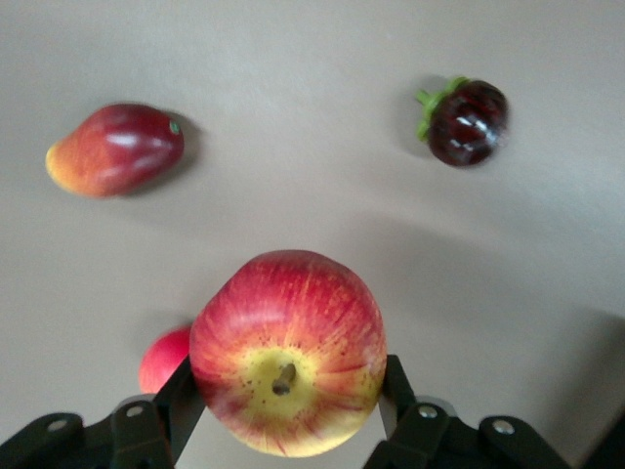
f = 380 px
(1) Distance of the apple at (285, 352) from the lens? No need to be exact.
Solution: Roughly 0.12 meters.
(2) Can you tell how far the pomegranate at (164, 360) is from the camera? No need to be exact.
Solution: Roughly 0.33 meters.
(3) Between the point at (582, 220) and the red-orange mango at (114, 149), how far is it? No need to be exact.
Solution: Roughly 0.38 meters.
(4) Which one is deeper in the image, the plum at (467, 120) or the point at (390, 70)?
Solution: The point at (390, 70).
